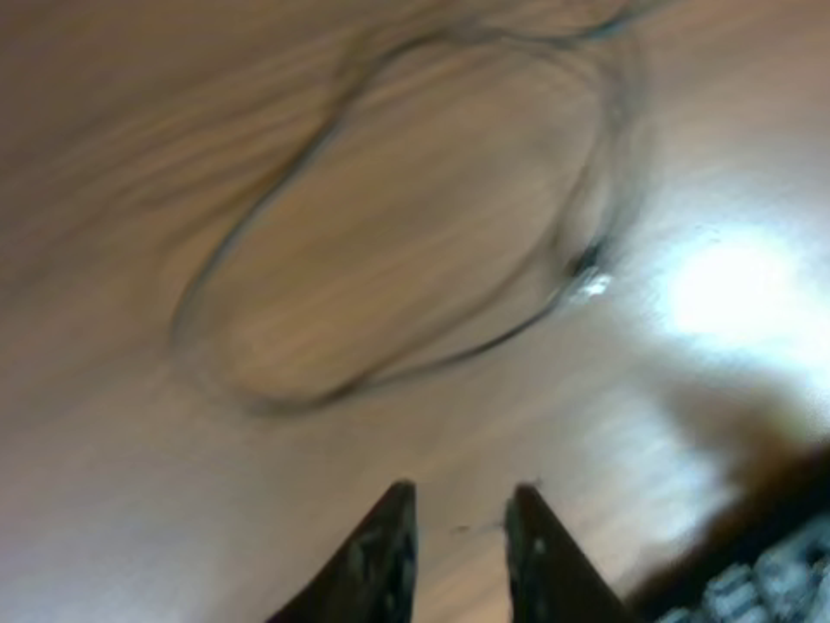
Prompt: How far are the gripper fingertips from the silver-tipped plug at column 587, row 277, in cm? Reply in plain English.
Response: About 22.0 centimetres straight-line.

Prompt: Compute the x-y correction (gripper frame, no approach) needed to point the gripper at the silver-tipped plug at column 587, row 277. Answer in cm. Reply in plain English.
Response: It's 6.0 centimetres to the right and 4.3 centimetres down.

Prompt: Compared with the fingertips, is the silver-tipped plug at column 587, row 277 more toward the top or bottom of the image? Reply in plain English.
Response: The silver-tipped plug at column 587, row 277 is closer to the top edge than the fingertips.

